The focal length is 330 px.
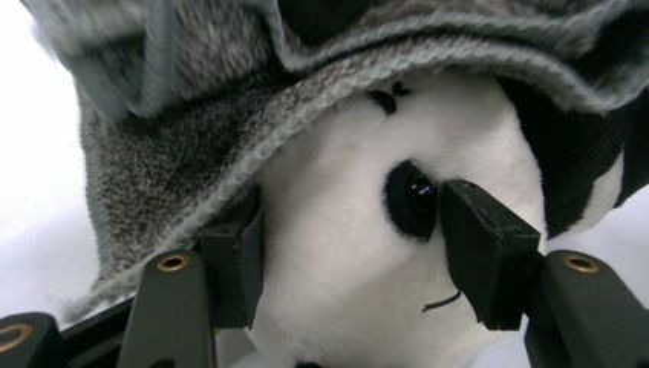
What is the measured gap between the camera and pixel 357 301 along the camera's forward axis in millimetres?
82

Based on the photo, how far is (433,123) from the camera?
85 mm

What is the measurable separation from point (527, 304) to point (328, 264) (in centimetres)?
4.3

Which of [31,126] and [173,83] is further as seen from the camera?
[31,126]

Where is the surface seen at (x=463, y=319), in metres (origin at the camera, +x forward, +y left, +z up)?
(0.089, -0.037, -0.036)

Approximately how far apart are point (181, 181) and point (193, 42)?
0.041 metres

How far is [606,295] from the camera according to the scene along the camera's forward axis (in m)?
0.057

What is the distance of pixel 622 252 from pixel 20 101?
15.52 inches

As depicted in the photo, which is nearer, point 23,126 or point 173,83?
point 173,83

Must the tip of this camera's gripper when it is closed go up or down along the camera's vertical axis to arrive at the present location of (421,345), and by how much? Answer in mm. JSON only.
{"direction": "down", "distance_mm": 34}

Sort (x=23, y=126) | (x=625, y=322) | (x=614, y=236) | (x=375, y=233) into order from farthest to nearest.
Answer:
(x=614, y=236) > (x=23, y=126) > (x=375, y=233) > (x=625, y=322)

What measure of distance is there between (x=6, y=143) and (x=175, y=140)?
0.128 metres

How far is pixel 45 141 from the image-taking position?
168mm

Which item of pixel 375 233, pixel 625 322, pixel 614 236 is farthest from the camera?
pixel 614 236

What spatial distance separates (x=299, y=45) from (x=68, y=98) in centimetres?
17.0

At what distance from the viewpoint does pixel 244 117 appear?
99 millimetres

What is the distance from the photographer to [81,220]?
0.497 feet

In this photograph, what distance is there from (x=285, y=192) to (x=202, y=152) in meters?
0.035

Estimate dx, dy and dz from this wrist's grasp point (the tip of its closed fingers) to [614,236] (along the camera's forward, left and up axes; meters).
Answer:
(0.131, -0.205, -0.032)

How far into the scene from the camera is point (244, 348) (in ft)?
0.440

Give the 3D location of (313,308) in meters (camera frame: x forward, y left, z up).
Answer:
(0.082, 0.003, -0.031)

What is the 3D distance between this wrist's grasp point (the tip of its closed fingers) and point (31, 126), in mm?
176

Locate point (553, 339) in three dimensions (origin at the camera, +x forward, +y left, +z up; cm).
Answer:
(6.0, -4.2, -2.8)

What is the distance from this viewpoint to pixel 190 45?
0.282ft

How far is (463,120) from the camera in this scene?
8.5 centimetres

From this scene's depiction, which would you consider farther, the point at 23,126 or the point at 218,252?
the point at 23,126

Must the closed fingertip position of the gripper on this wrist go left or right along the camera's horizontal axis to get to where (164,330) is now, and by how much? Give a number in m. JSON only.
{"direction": "left", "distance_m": 0.033}
